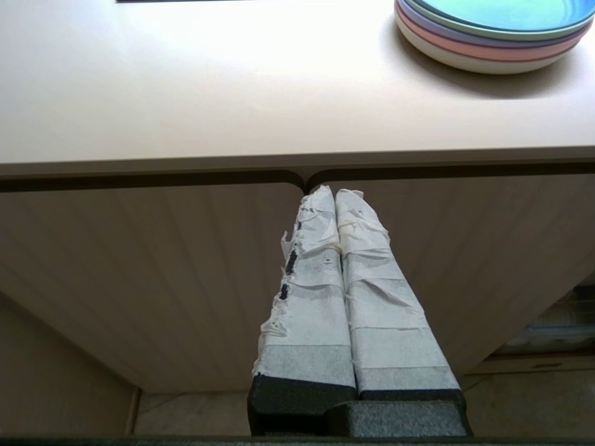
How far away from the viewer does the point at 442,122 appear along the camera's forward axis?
372 millimetres

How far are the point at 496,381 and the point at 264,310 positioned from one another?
0.833 m

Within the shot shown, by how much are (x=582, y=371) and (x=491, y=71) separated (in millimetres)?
1101

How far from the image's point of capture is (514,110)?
1.254ft

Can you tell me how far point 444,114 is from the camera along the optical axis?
0.379 meters

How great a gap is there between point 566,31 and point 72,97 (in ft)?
1.535

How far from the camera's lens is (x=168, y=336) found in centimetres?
70.2

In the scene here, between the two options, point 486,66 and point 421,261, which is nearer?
point 486,66

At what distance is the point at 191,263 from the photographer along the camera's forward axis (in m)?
0.494

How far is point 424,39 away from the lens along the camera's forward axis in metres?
0.401

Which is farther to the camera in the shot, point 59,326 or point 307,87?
point 59,326

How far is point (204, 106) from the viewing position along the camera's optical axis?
38.8cm

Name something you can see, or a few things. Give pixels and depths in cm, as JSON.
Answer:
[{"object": "counter", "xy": [151, 80], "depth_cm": 41.3}, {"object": "cabinet", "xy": [120, 261], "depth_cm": 48.3}]

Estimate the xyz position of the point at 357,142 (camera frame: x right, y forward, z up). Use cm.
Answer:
(5.3, 35.8, 7.2)

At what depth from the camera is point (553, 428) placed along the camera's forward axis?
1028mm

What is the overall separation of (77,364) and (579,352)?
1.193 metres

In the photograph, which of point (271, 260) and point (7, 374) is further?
point (7, 374)

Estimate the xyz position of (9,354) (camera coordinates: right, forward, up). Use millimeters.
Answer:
(-455, 631, -208)
